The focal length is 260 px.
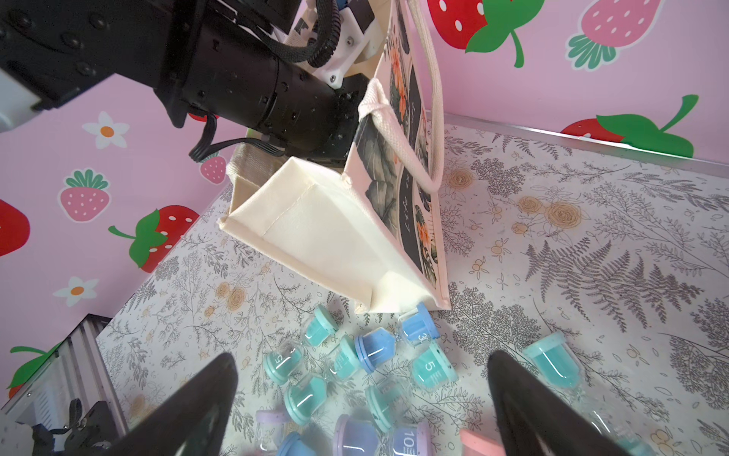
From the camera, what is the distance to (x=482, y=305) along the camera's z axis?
1.080ft

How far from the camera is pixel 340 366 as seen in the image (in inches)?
12.41

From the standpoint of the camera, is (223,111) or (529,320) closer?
(223,111)

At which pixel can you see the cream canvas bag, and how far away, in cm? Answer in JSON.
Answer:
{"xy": [335, 237], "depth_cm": 24.2}

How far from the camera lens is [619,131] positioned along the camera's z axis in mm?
377

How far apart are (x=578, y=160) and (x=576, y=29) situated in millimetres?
162

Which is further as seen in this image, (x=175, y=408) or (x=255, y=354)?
(x=255, y=354)

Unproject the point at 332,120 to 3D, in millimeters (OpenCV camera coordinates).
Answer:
(-20, -71, 189)

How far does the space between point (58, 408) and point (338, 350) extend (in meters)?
0.56

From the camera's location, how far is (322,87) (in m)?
0.18

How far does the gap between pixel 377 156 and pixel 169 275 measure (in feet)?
1.87

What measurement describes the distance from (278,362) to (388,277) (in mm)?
182

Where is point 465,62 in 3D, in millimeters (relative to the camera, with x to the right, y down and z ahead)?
(180, -255, 435)

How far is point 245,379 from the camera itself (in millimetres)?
384

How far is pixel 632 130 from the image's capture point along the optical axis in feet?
1.20

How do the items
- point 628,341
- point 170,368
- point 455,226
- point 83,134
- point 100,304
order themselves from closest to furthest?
1. point 628,341
2. point 455,226
3. point 170,368
4. point 83,134
5. point 100,304

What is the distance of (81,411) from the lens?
0.42 meters

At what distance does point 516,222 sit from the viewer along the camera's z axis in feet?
1.20
